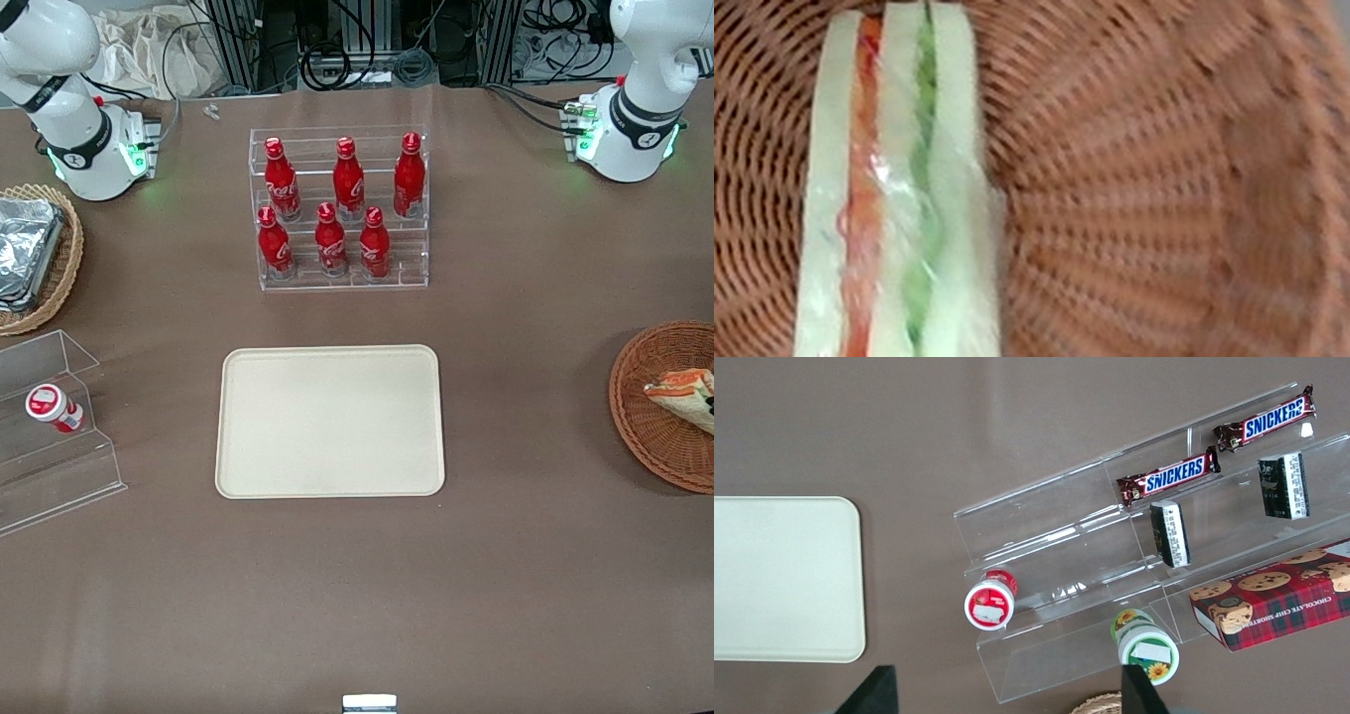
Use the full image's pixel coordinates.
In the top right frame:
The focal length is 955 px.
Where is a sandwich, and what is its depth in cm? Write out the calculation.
Location: (889, 247)
Edge pixels: (801, 251), (997, 251)
Size in the image = 997 - 801 = 196 px
Actual size ≈ 5.6 cm
Depth = focal length · actual size / size in the image = 955 · 5.6 / 196 = 27.3 cm
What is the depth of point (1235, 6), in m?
0.29
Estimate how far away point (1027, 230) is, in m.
0.34
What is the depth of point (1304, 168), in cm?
29.0
